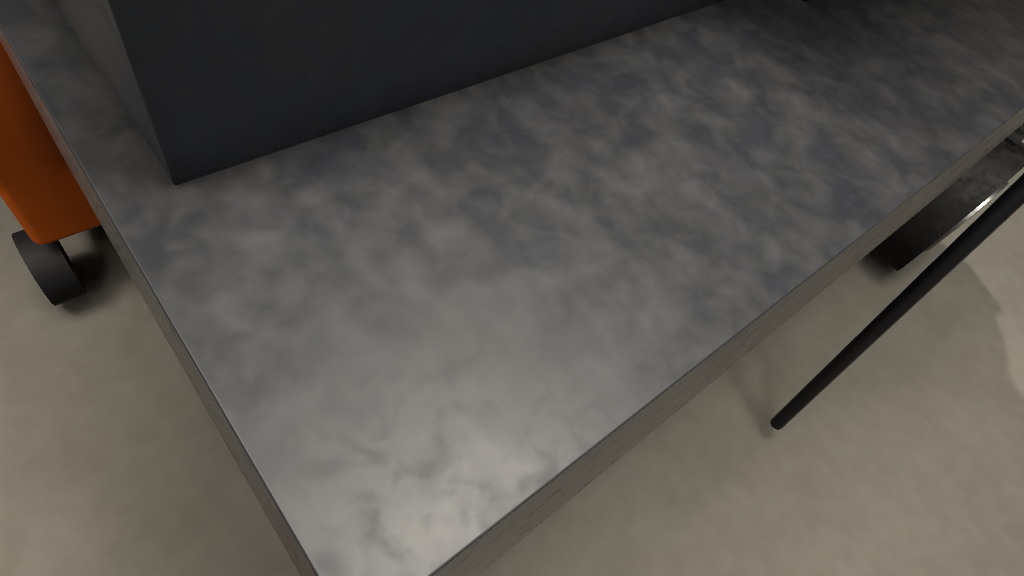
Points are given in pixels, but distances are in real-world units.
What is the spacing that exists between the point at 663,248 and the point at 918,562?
127.5 cm

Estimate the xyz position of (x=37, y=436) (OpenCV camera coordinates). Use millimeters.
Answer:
(-880, 275, 1136)

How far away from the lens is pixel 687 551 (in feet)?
4.130

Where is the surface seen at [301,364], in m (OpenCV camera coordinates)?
(-0.144, 0.052, 0.419)

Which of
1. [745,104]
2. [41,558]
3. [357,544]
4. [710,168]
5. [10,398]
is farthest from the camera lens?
[10,398]

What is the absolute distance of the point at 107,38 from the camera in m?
0.416

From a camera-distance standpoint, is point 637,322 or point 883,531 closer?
point 637,322

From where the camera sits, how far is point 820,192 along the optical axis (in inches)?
25.08

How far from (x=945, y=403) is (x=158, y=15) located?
6.229ft

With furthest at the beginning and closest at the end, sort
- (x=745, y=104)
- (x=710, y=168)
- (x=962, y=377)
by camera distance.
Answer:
(x=962, y=377)
(x=745, y=104)
(x=710, y=168)

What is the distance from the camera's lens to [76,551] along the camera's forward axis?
3.440ft

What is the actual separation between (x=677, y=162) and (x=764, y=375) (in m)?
1.098

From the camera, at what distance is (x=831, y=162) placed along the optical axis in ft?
2.198

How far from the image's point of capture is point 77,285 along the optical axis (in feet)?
4.024

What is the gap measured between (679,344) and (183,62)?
16.25 inches

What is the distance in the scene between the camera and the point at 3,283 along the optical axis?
128.5 centimetres

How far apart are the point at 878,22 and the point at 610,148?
0.564 meters

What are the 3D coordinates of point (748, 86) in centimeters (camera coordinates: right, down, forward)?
(27.9, -23.7, 72.1)

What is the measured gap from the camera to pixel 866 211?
63.5 cm

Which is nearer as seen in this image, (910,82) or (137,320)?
(910,82)

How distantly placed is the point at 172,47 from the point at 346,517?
319 mm

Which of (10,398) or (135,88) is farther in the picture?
(10,398)

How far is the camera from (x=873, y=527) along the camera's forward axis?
4.504 ft
